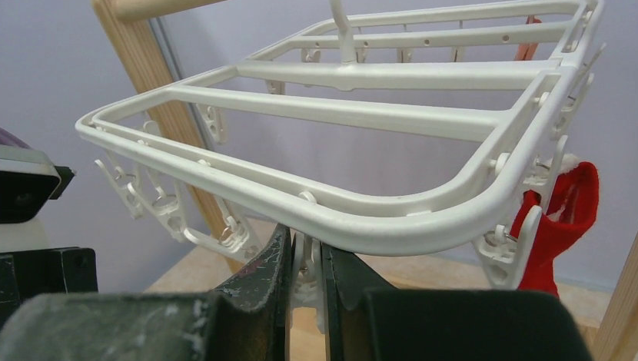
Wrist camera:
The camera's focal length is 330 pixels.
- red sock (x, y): [560, 227]
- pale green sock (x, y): Pale green sock not found
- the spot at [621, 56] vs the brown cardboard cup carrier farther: Brown cardboard cup carrier not visible
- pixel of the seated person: No seated person in view
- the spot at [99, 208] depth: 72.7cm
